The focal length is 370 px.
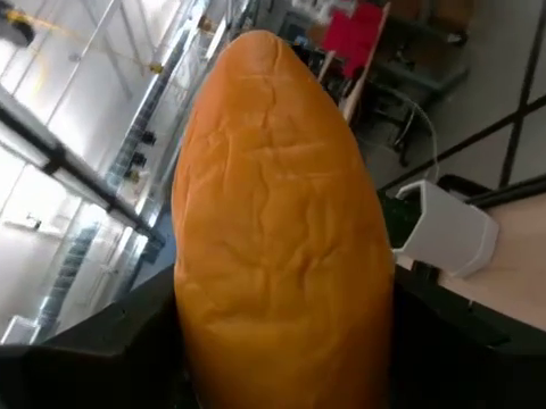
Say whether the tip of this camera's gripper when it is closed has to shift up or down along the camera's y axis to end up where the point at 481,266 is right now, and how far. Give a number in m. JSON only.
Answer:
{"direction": "down", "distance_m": 0.082}

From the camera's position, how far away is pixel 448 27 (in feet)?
10.660

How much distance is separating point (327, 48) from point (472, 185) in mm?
2459

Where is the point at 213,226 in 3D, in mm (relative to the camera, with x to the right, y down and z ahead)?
(-12, 5, 74)

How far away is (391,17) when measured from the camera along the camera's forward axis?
3128 mm

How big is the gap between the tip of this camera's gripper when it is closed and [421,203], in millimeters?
591

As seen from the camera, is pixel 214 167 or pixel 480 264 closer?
pixel 214 167

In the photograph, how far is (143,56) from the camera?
4146mm

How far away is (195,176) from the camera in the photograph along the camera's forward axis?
0.080m

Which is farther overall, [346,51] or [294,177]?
[346,51]

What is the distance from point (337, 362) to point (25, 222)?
370.3 cm

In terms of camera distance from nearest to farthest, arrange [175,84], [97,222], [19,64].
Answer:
1. [19,64]
2. [97,222]
3. [175,84]

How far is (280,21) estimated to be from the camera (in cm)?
515.1

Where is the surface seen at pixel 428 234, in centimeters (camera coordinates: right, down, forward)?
(24.4, 4.8, 60.4)

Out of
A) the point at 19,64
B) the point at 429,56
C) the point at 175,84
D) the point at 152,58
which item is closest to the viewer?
the point at 19,64

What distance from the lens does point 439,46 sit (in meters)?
3.311

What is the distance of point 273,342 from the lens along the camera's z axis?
0.068 metres

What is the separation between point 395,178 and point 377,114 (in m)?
0.617

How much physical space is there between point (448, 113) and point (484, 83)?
0.361m

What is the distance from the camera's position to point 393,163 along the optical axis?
3716 mm

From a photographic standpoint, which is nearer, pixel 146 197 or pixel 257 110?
pixel 257 110

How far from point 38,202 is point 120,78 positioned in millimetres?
1553

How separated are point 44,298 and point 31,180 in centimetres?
128.8

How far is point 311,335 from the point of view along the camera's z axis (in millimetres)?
69

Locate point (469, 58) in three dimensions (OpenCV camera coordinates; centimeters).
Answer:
(151.6, -113.6, 298.8)

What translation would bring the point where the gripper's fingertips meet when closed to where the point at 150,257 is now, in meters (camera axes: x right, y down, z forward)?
(-1.716, 0.721, 4.904)

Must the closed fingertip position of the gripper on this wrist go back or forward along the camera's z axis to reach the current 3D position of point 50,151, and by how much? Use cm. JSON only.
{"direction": "forward", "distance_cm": 174.9}
